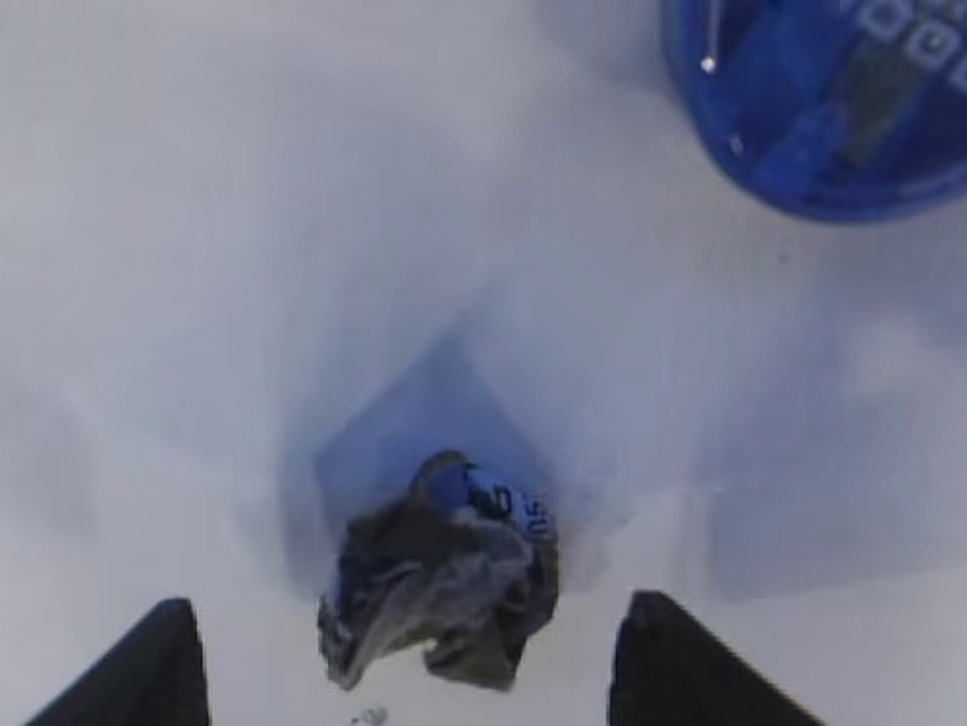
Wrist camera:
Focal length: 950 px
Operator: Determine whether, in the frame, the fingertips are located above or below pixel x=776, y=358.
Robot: below
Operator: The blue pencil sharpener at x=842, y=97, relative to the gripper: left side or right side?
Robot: right
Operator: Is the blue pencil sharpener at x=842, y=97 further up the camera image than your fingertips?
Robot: yes
